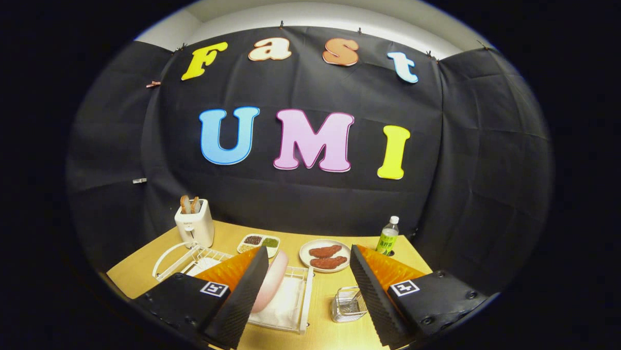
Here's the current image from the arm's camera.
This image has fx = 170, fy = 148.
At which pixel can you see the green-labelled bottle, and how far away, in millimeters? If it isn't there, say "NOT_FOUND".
(388, 236), 484 mm
